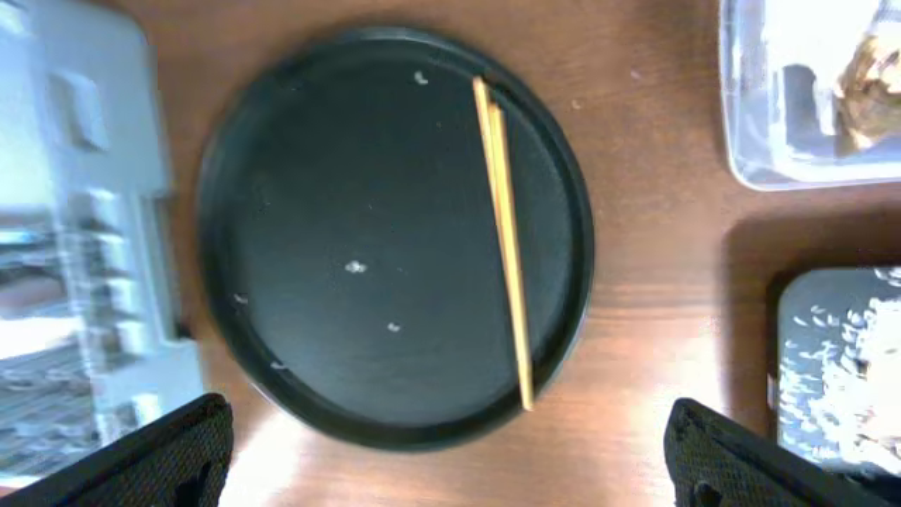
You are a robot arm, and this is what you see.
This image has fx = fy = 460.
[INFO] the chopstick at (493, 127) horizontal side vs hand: Right.
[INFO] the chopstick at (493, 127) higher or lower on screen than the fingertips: Higher.
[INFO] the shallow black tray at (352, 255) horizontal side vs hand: Left.
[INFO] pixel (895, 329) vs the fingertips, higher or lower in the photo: Higher.
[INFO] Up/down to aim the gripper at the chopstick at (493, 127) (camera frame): Up.
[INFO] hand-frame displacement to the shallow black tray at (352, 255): 3.4 inches left, then 4.1 inches down, then 12.0 inches forward.
